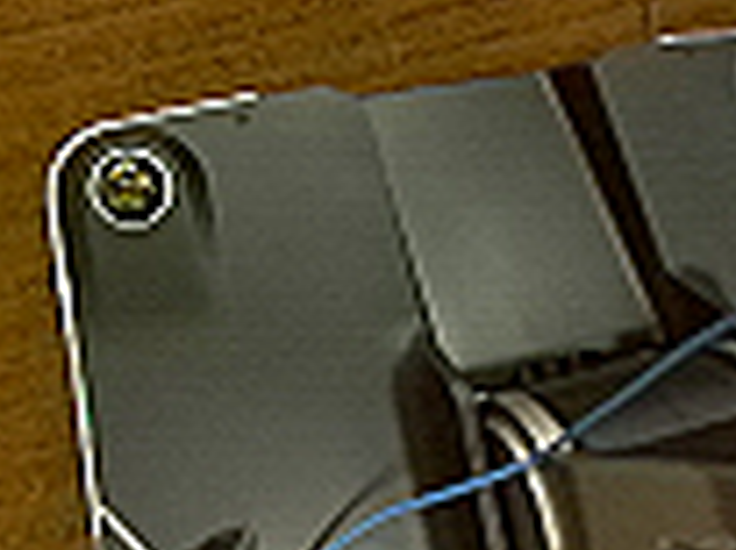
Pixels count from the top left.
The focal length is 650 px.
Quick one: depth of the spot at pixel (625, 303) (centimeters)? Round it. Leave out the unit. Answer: 51
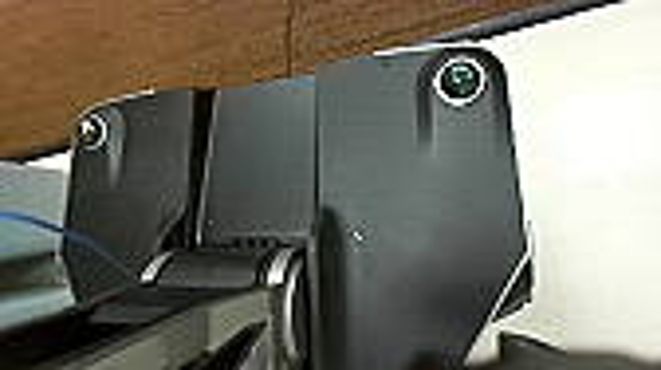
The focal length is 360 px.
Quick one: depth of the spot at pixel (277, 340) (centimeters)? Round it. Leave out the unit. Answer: 32
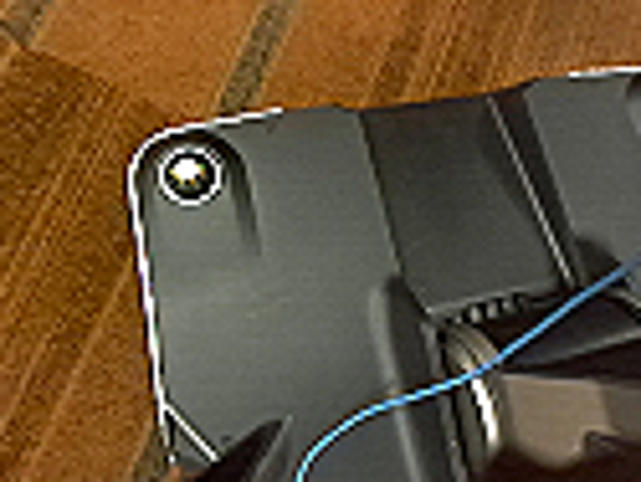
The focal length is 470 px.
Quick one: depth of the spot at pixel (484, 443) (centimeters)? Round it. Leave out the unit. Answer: 33
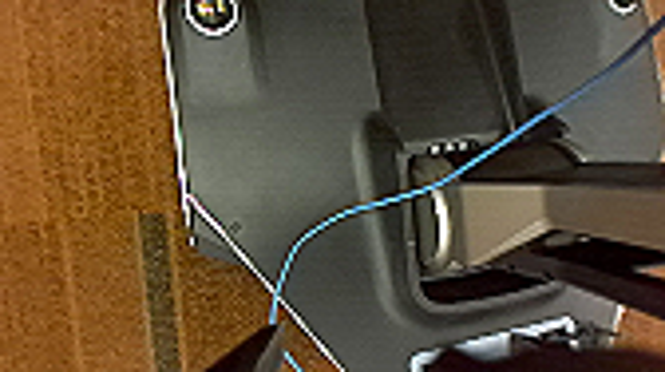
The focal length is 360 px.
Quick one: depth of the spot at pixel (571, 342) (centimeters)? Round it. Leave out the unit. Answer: 43
